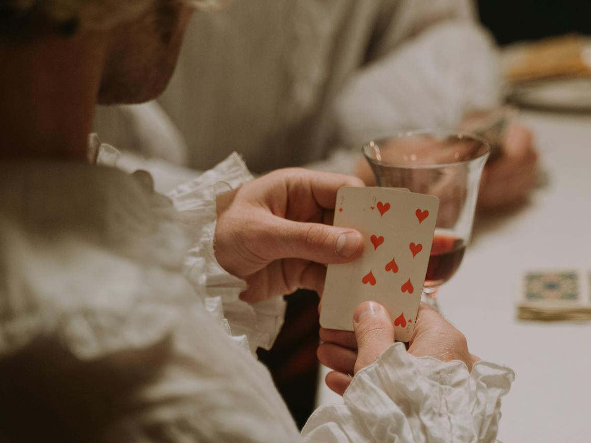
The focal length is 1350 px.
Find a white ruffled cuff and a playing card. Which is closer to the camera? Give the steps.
White ruffled cuff: pixel (408, 432), depth ≈ 71.0 cm
Playing card: pixel (381, 256), depth ≈ 86.3 cm
Comparison: 71.0 < 86.3
Answer: white ruffled cuff
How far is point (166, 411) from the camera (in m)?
0.585
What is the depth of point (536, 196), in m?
1.334
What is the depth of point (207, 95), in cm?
162.4
